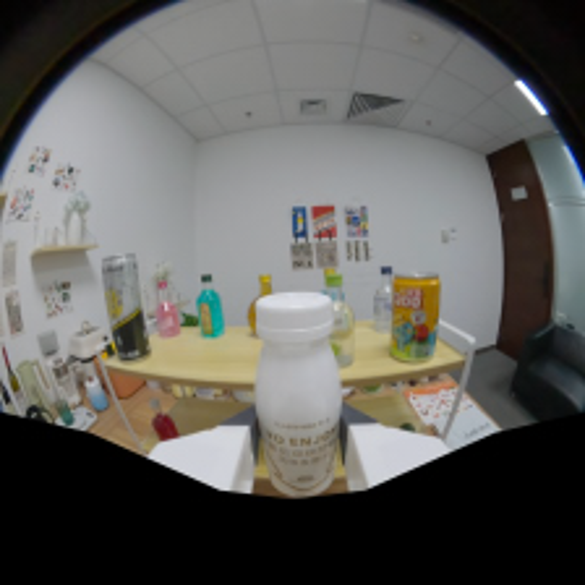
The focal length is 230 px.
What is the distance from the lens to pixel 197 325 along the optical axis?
1.437 meters

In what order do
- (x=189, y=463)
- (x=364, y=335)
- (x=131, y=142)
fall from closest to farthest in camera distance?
(x=189, y=463)
(x=364, y=335)
(x=131, y=142)

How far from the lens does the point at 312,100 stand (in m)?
1.400

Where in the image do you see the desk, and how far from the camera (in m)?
[236,366], 0.245 m

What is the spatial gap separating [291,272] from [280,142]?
4.290ft

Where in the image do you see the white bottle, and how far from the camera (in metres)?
[299, 398], 0.088 metres

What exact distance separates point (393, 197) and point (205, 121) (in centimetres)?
194.4

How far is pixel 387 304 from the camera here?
31.0 centimetres

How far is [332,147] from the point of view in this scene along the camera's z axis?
184.3cm

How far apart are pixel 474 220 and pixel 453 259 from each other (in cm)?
59.5

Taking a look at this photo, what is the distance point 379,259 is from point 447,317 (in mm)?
1028

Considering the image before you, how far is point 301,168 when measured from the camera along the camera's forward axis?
1900 millimetres

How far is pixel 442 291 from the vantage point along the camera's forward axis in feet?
6.525

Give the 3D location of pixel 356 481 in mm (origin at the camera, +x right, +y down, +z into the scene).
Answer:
(24, 71, 61)

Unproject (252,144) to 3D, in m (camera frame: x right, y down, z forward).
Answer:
(-0.402, -1.480, 1.885)

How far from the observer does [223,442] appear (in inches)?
2.98

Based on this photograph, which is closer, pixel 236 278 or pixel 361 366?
pixel 361 366

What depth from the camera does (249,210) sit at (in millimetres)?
1993

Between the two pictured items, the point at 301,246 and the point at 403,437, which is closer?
the point at 403,437
